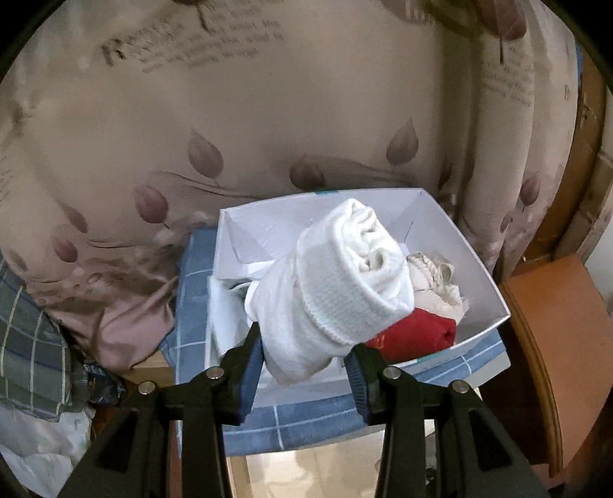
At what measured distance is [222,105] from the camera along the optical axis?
0.749 feet

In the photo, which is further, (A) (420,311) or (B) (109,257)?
(B) (109,257)

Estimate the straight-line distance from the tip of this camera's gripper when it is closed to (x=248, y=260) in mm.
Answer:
248

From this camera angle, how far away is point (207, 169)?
31.2 cm

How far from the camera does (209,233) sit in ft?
1.393

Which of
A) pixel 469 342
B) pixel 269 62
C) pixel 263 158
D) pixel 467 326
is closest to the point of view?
pixel 469 342

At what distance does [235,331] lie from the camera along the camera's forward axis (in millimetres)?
173

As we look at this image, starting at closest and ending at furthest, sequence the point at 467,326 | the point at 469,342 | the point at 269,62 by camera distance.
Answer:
the point at 469,342 → the point at 269,62 → the point at 467,326

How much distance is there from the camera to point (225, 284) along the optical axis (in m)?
0.182

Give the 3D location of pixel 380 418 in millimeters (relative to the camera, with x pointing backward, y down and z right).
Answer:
(-63, 51, 26)

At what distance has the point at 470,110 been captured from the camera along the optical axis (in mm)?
235

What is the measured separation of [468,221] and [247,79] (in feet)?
1.325

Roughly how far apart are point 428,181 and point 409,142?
114mm

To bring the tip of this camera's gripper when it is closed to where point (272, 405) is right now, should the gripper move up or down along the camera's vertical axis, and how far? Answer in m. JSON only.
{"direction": "down", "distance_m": 0.124}

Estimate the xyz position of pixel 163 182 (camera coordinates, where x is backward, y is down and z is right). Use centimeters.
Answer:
(-32.6, -13.5, -23.3)

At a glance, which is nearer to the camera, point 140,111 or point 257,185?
point 140,111

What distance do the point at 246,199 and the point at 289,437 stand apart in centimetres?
35.5

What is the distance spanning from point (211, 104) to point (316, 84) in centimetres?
12.9

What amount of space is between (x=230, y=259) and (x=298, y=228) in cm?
10.6

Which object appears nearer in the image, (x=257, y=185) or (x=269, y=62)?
(x=269, y=62)

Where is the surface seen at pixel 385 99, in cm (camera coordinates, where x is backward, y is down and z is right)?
(-23.3, -21.0, 10.4)

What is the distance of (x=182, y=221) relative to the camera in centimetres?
41.1

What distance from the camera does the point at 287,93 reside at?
22.7 cm

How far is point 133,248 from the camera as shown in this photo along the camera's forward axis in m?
0.378

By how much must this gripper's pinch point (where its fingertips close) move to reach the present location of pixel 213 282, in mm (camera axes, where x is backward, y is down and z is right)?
(-47, -20, -71)

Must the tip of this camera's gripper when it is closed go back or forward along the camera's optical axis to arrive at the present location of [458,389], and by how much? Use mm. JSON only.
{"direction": "back", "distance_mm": 70}

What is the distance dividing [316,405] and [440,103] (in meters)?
0.427
